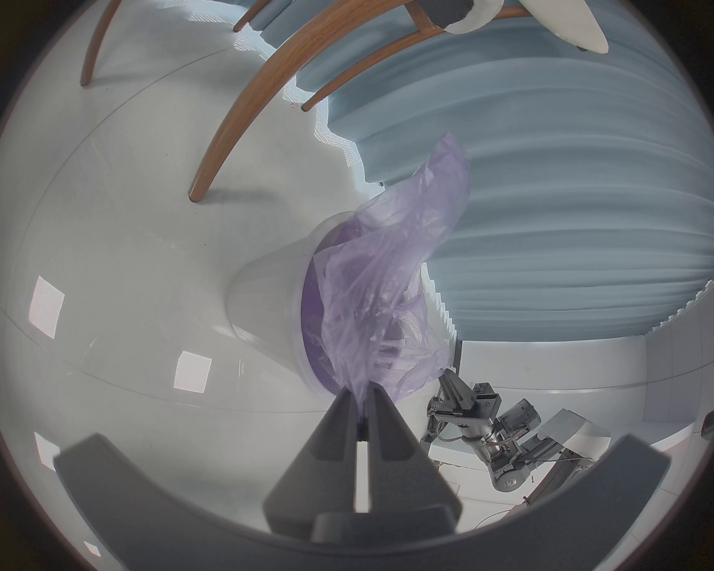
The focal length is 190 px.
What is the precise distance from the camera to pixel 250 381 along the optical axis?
322 mm

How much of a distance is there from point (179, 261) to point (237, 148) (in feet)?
0.809

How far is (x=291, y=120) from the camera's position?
0.393 m

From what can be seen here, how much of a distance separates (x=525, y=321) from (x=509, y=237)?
43.34 inches

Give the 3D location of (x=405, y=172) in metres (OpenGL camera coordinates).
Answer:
(0.160, 0.369, -0.559)

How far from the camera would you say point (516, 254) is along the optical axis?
711 mm

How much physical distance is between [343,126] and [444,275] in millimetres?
920

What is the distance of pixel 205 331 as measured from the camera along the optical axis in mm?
265

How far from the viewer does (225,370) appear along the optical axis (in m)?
0.285

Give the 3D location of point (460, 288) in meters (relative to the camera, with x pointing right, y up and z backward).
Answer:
(0.671, -0.012, -1.151)

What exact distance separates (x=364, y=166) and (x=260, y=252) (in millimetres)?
462

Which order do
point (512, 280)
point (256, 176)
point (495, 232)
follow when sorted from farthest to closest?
point (512, 280) → point (495, 232) → point (256, 176)

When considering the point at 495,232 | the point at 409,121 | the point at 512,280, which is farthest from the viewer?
the point at 512,280

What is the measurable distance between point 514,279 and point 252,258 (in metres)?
1.213

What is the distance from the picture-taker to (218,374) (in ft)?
0.898

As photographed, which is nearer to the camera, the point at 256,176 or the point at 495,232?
the point at 256,176

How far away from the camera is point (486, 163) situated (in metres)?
0.455

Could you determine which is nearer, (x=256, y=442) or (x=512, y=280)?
(x=256, y=442)

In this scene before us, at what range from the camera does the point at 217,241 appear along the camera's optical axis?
0.283m

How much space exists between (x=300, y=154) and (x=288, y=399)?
60.0 centimetres

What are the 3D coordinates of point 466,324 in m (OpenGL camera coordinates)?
(1.067, -0.369, -1.699)

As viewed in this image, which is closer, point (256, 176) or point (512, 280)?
point (256, 176)

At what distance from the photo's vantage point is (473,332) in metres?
1.840
